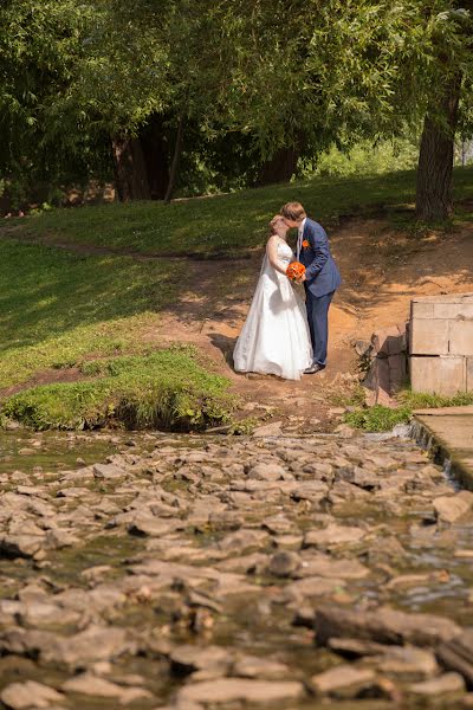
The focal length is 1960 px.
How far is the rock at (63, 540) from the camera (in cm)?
1517.8
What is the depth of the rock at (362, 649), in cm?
1053.6
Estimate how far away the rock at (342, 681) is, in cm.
997.7
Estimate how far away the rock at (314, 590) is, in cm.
1250.4
